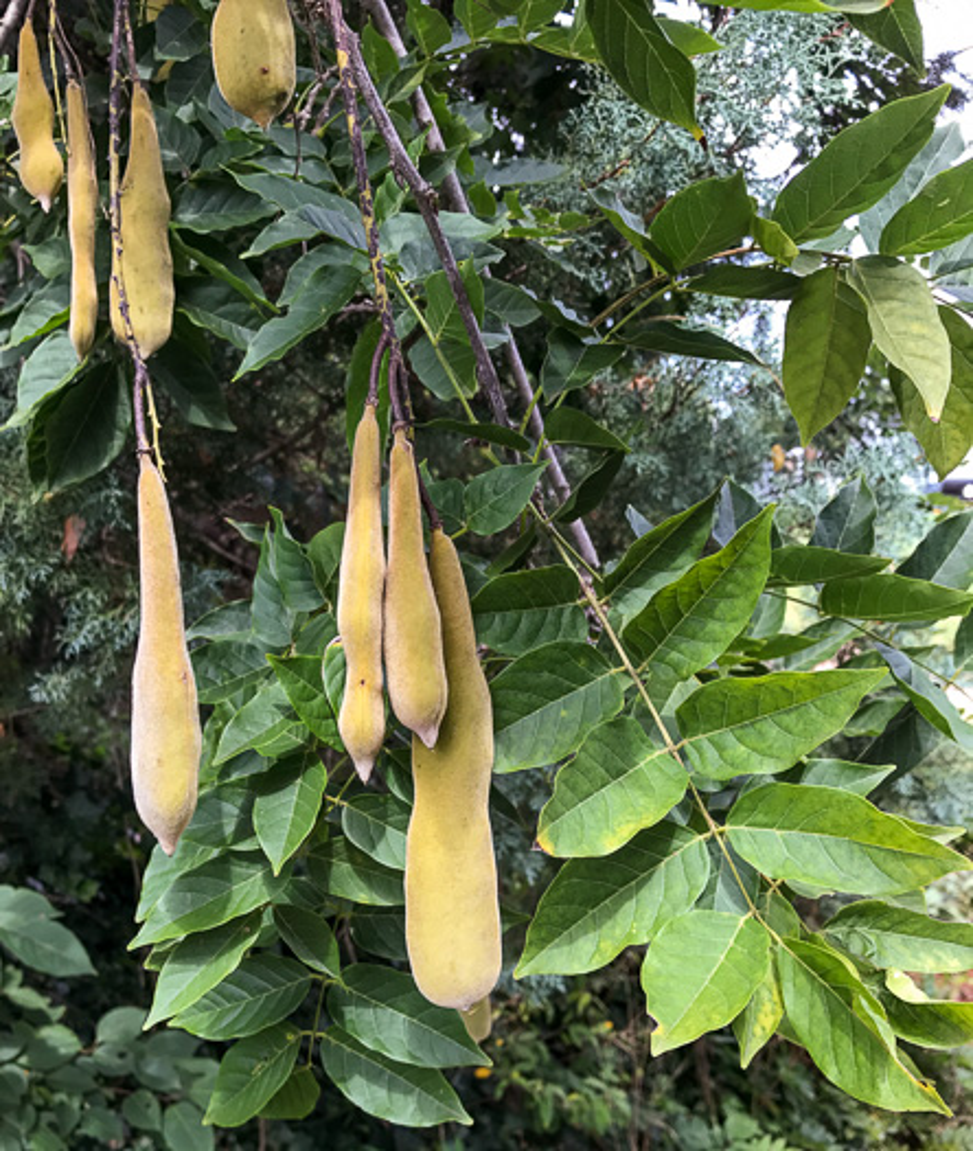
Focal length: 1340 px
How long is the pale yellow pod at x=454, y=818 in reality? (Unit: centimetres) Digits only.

14.5

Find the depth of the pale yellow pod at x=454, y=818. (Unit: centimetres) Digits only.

42.2

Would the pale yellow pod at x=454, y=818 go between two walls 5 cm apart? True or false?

True.

